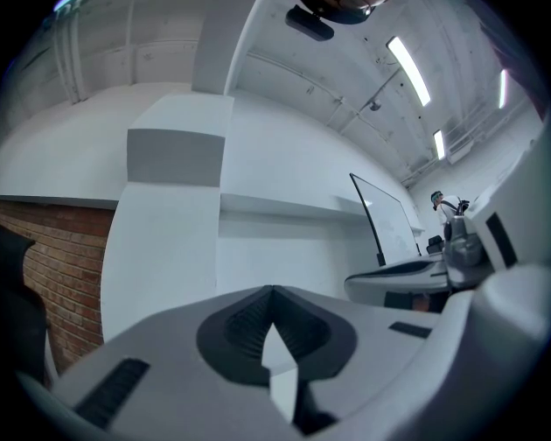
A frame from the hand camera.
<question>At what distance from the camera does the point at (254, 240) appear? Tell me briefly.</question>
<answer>From the lens, the point at (254, 240) is about 67.4 cm away.</answer>
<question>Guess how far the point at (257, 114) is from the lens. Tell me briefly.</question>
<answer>The camera is separated from the point at (257, 114) by 99.9 cm.</answer>
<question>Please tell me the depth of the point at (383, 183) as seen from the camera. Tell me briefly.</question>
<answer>The point at (383, 183) appears at a camera distance of 187.5 cm.</answer>
